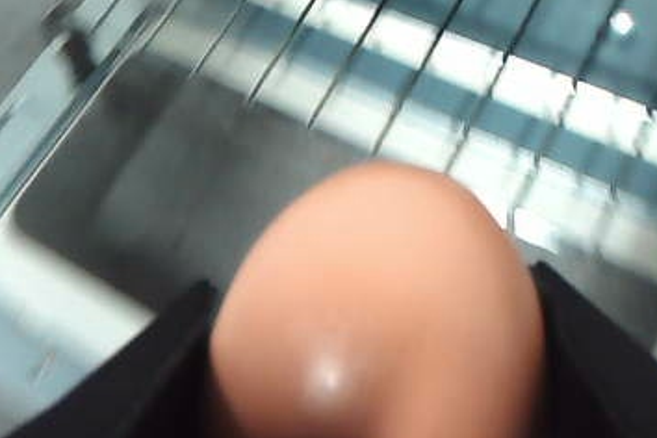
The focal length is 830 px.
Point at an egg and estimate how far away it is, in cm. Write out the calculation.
Pixel: (375, 346)
Opposite edges: (210, 353), (542, 353)
Span in the image = 542 - 210 = 332 px
Physical span: about 3.7 cm
Depth = focal length * physical span / span in the image = 830 * 3.7 / 332 = 9.2 cm
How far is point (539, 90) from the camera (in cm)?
28.1
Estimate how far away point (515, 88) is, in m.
0.288
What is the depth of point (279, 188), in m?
0.340
